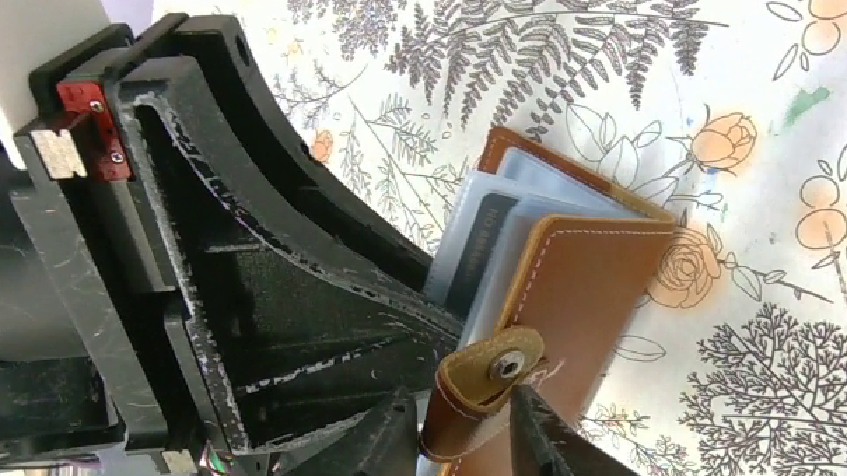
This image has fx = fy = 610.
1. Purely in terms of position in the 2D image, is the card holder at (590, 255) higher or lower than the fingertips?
Higher
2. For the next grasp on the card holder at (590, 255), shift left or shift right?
Right
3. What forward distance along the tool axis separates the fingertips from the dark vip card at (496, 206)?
1.9 in
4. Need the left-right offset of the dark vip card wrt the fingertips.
0.3 in right
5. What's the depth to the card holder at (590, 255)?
6.2 in
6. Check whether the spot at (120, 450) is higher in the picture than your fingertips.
No
